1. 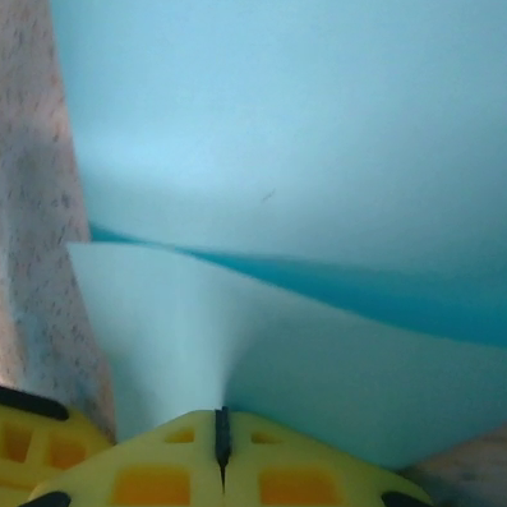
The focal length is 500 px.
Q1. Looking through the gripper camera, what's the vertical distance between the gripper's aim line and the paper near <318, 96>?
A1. About 6.1 cm up.

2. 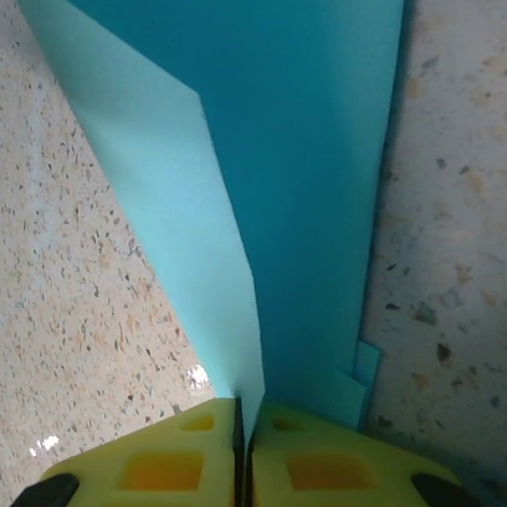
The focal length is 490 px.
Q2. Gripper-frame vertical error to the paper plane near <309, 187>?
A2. Roughly 4.7 cm up.

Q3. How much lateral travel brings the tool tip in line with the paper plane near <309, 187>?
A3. 1.0 cm to the right.

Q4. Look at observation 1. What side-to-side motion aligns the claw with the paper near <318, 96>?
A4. Roughly 1.3 cm to the right for the paper near <318, 96>.

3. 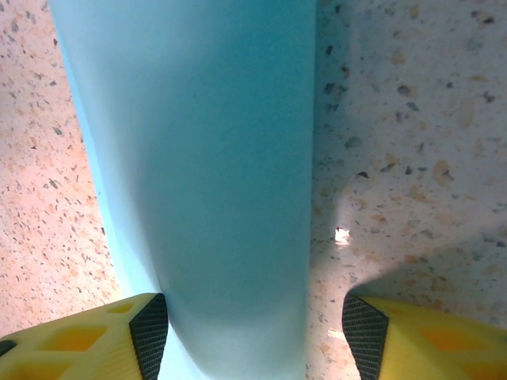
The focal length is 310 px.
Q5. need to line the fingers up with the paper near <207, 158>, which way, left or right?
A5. Left.

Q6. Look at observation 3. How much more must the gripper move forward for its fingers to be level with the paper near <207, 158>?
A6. The paper near <207, 158> is 1.1 cm ahead.

